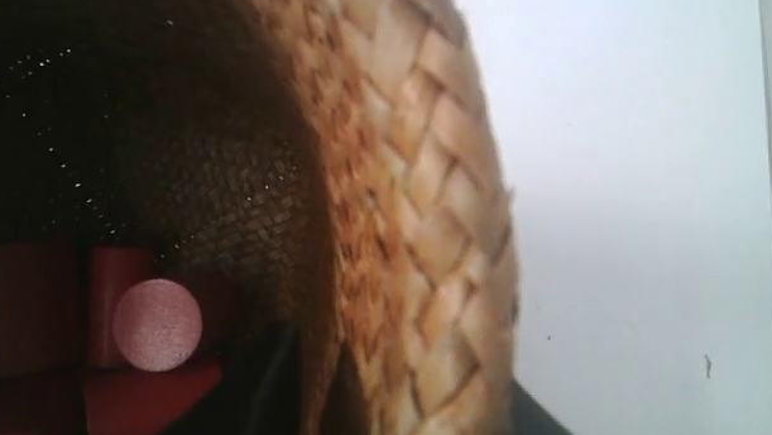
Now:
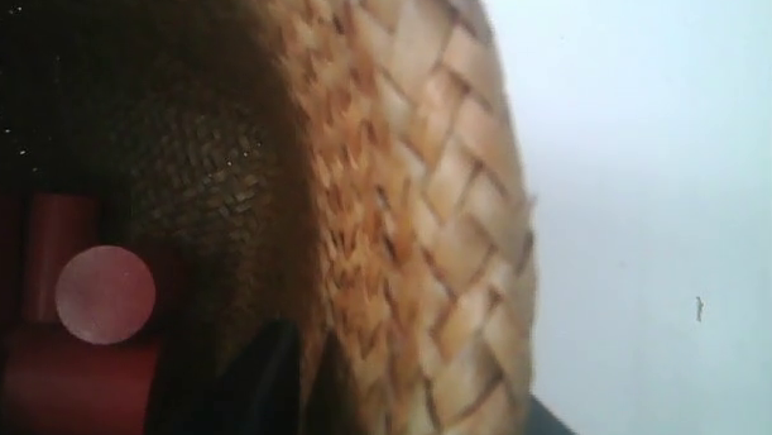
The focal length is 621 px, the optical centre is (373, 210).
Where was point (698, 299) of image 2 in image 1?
[706, 357]
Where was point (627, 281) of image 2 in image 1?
[641, 342]
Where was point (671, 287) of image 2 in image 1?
[683, 348]
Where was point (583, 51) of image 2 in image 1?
[591, 136]
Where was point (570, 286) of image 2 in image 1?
[588, 347]
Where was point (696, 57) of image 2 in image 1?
[696, 138]
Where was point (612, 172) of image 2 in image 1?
[622, 243]
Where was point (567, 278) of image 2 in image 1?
[585, 340]
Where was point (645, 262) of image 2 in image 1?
[657, 325]
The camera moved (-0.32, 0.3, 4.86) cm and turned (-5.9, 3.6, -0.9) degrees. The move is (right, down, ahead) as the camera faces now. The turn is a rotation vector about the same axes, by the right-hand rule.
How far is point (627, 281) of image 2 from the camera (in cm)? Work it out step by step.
Match in image 1: (641, 342)
Lens distortion: small
With the camera's turn undone = (641, 342) rotated by (5.9, -3.6, 0.9) degrees = (590, 278)
Disparity in x = 590 − 627 = -37 px
Pixels from centre = 590 − 373 = 217 px
Depth = (focal length × move right − pixels from centre × move ahead) / disparity = (621 × (-0.32) − 217 × 4.86) / (-37) = (-198.72 − 1054.62) / (-37) = -1253.34 / (-37) = 33.9 cm
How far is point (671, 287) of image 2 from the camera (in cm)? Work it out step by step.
Match in image 1: (683, 348)
Lens distortion: small
With the camera's turn undone = (683, 348) rotated by (5.9, -3.6, 0.9) degrees = (629, 284)
Disparity in x = 629 − 671 = -42 px
Pixels from centre = 629 − 373 = 256 px
Depth = (focal length × move right − pixels from centre × move ahead) / disparity = (621 × (-0.32) − 256 × 4.86) / (-42) = (-198.72 − 1244.16) / (-42) = -1442.88 / (-42) = 34.4 cm
